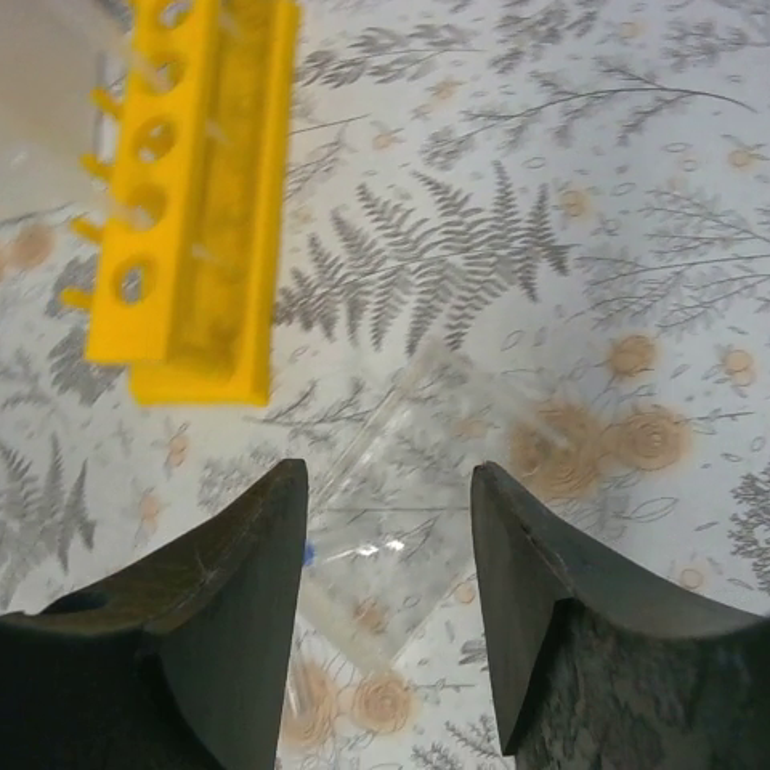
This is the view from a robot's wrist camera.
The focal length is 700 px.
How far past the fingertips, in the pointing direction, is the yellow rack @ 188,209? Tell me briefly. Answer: 16.4 cm along the approach axis.
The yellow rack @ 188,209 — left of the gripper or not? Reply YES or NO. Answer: YES.
